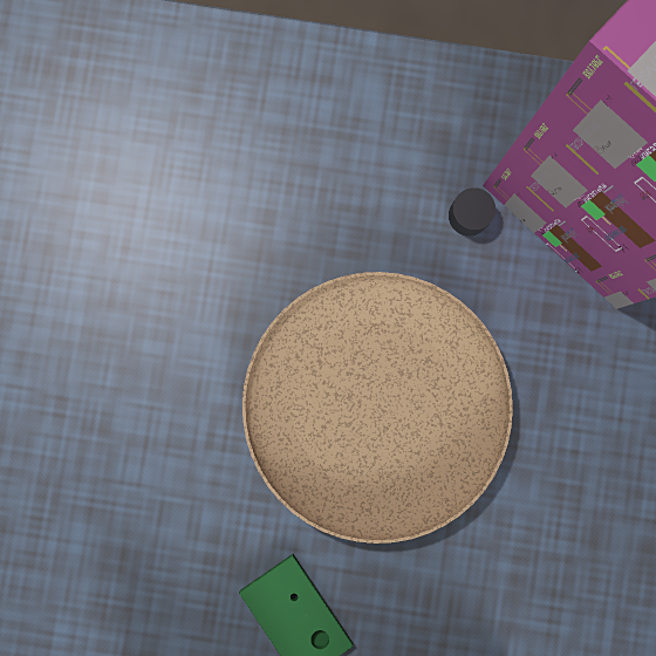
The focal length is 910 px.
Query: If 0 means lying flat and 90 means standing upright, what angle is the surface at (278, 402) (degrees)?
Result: 21
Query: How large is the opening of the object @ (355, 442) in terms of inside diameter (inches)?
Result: 6
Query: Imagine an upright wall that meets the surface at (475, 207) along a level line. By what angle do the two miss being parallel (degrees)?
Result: 90
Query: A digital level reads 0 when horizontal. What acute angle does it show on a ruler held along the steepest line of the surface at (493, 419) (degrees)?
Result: 35
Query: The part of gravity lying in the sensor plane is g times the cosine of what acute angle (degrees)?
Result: 86
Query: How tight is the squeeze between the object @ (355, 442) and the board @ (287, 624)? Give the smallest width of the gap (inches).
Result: 1
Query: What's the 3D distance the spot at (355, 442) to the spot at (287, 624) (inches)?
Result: 5
